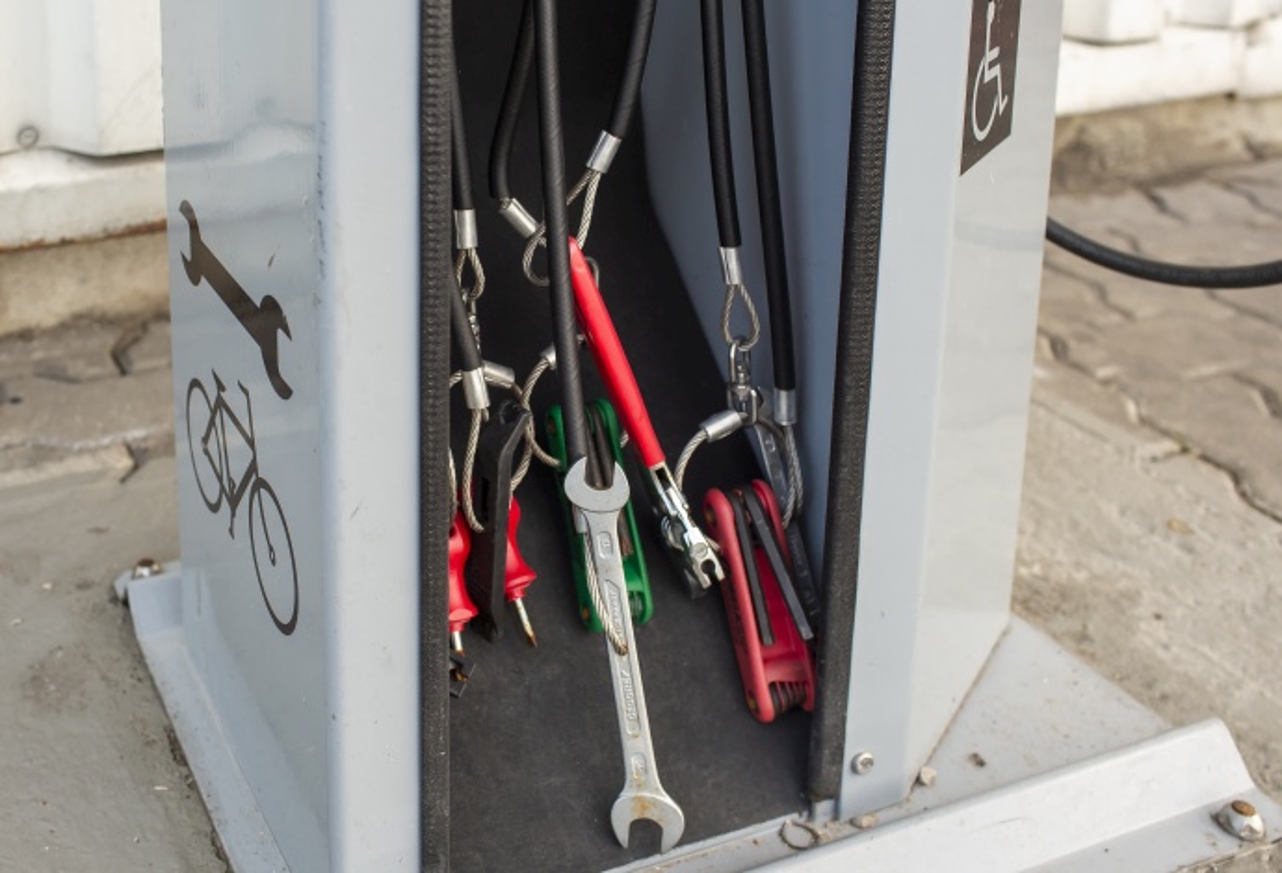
depth from camera for the spot at pixel 1203,511
Round it. Spell it out. -> one hundred fifty-four centimetres
distance from the red handled tool near 641,433 to the chrome open-end wrench near 621,664? Round it. Spell it out. -> ten centimetres
How far from the red handled screwdriver near 517,573 is the spot at pixel 1203,511? Round it. Spell it out. -> fifty-five centimetres
Find the depth of the red handled screwdriver near 517,573. Round it. Spell it out. -> one hundred fourteen centimetres
what is distance of the chrome open-end wrench near 621,664 to the camera
Round it. Spell it out. -> one hundred eleven centimetres
distance from the red plastic grip near 742,617 to the spot at pixel 760,489? Round it. Spell it out. -> six centimetres
What is the depth value of the red plastic grip near 742,617? Round it. Spell it out. -> one hundred eighteen centimetres
